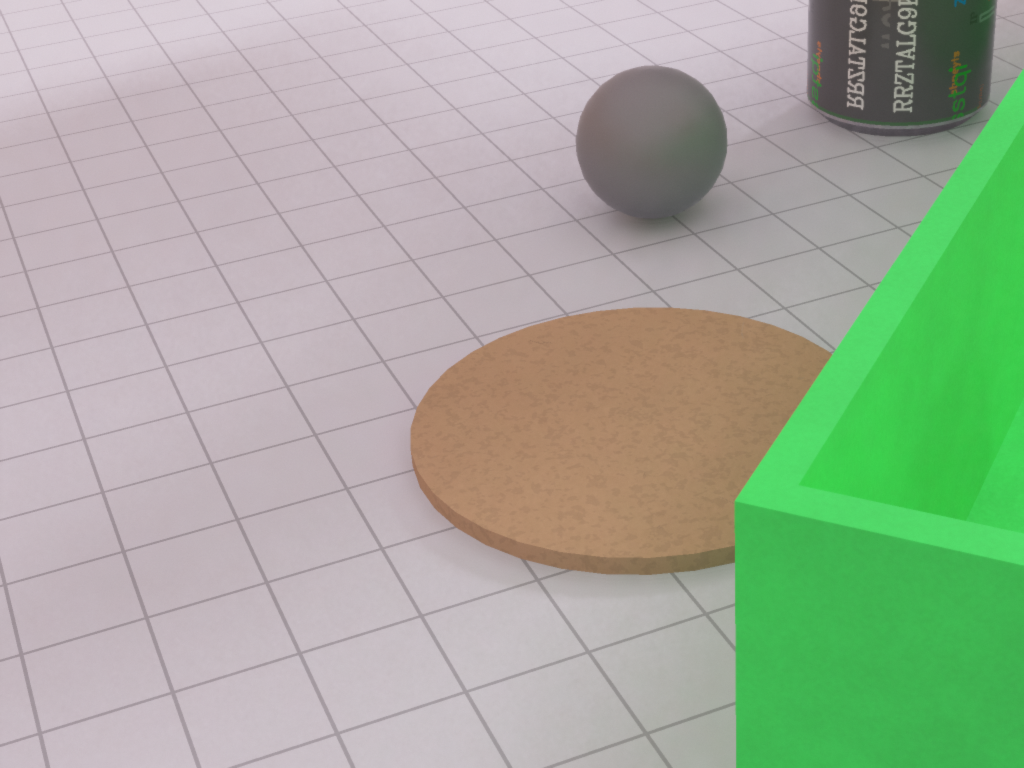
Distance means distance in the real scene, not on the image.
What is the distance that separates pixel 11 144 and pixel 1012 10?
33.2cm

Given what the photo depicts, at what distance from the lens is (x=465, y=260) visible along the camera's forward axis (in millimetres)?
435

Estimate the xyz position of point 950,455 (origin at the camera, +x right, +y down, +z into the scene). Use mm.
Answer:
(76, 12, 293)

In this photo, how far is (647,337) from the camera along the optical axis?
0.385 meters

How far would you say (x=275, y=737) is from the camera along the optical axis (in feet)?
0.936

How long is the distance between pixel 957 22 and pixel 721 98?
81 millimetres

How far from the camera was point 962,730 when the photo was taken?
207 millimetres

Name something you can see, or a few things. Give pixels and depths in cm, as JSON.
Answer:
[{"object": "coaster", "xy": [610, 436], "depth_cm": 35.1}]

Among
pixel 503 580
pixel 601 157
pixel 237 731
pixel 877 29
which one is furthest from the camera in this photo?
pixel 877 29

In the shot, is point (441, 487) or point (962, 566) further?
point (441, 487)

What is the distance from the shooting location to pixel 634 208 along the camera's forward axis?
43.5 cm

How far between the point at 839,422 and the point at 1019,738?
4.5cm

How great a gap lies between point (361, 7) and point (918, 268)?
40.3 centimetres

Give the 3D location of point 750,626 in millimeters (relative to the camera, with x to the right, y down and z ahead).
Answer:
(30, 31, 214)

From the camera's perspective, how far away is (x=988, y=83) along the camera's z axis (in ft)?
1.590

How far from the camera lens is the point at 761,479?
8.23 inches

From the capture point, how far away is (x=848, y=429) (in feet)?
0.738

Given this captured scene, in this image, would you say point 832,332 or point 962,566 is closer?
point 962,566
